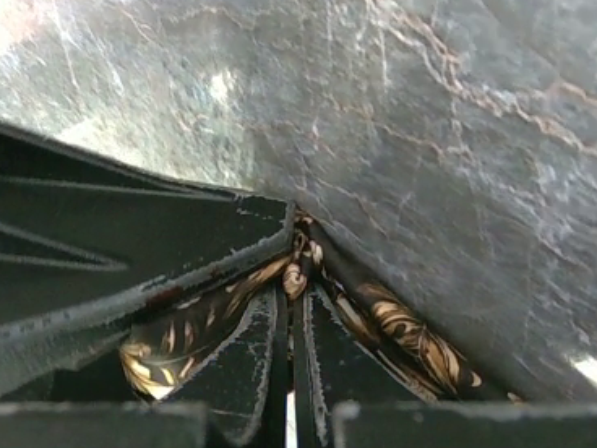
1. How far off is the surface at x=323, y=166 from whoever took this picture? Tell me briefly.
Close to 12.2 cm.
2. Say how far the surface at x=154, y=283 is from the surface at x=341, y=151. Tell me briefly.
Around 4.3 cm.
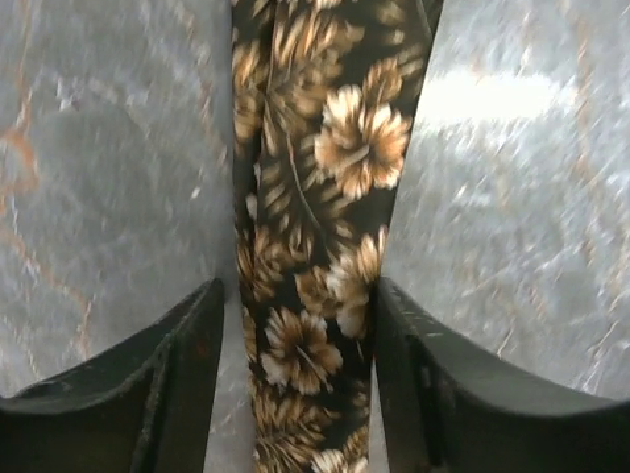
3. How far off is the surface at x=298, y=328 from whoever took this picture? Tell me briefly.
Close to 14.5 cm.
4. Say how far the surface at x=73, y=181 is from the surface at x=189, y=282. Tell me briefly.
Around 4.2 cm.
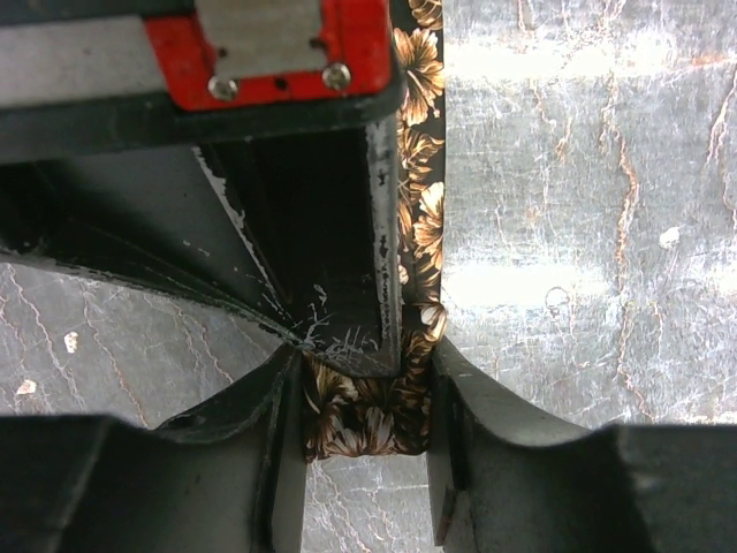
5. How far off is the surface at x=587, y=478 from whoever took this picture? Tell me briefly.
Close to 3.9 cm.
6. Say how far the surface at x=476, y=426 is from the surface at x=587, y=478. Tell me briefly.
Around 3.1 cm.
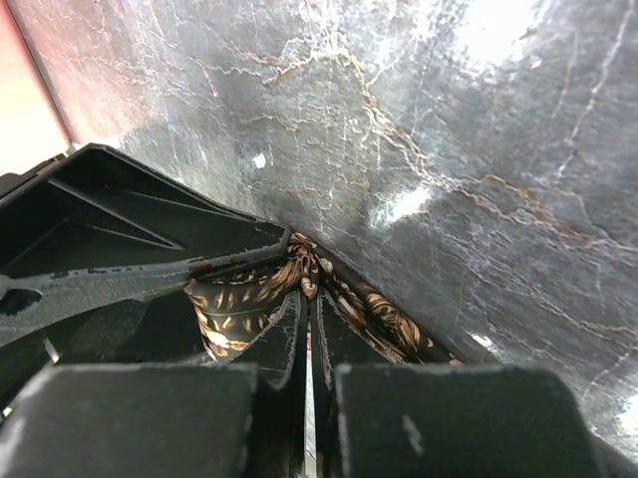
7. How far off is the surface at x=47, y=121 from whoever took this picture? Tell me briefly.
Close to 37.4 cm.
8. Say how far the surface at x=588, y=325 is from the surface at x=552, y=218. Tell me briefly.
Around 2.4 cm.
